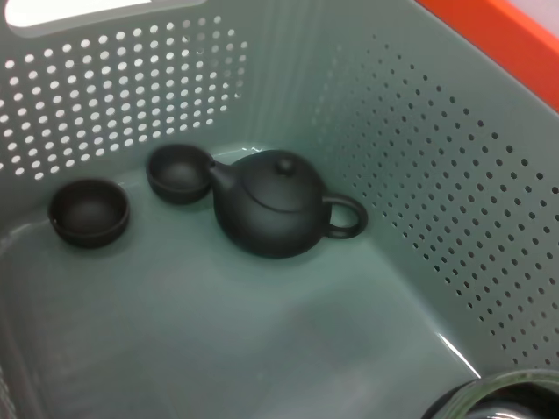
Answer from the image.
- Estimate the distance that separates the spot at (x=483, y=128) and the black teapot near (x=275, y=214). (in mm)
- ~137 mm
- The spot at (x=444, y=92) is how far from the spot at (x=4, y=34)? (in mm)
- ~228 mm
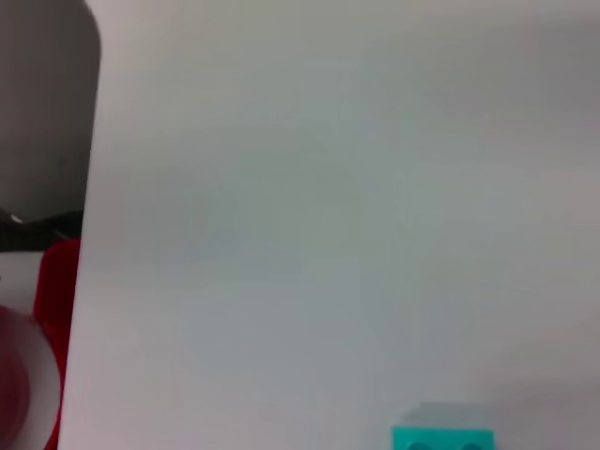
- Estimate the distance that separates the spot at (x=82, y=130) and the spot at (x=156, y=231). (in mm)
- ~684 mm
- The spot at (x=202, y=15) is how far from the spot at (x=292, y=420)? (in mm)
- ~178 mm
